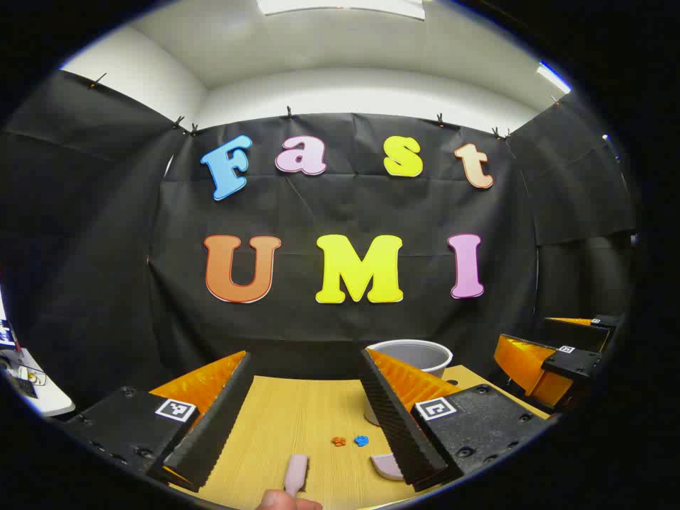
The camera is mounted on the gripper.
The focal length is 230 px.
The distance between the lens and the bin @ [416, 353] is 546 mm.
The distance from the camera to the spot at [239, 167] is 887 mm.
Of the wooden desktop @ [285, 417] and the spot at [282, 344], the camera is closer to the wooden desktop @ [285, 417].
